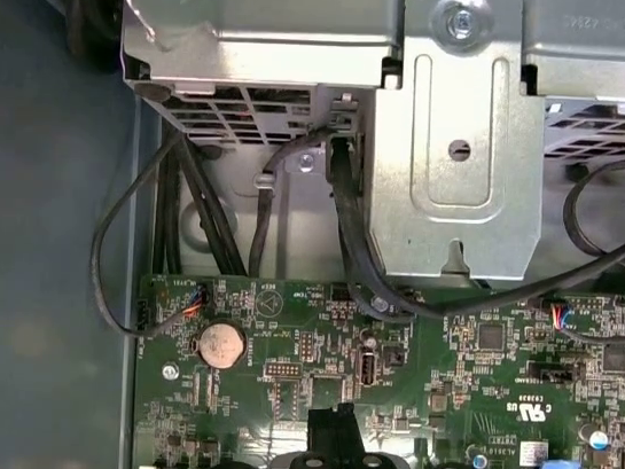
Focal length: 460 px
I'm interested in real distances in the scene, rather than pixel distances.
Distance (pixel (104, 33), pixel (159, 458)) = 18 centimeters
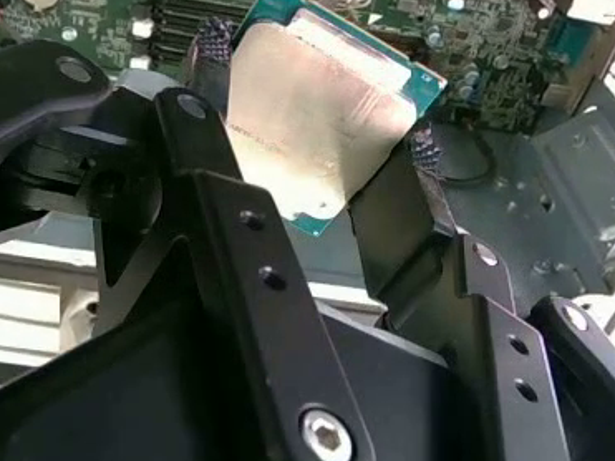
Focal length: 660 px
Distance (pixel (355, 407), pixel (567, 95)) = 31 centimeters
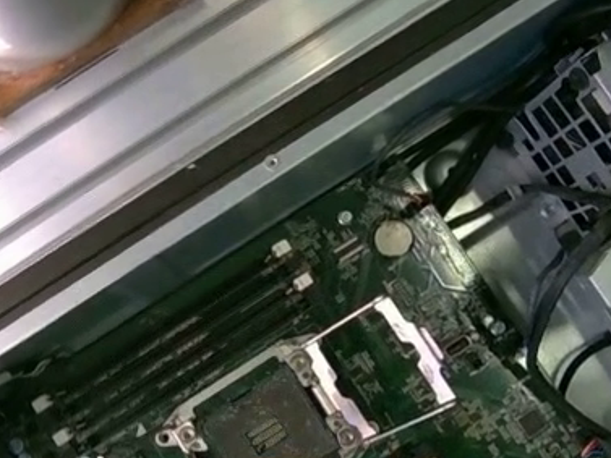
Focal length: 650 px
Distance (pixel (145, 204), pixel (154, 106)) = 20 centimeters
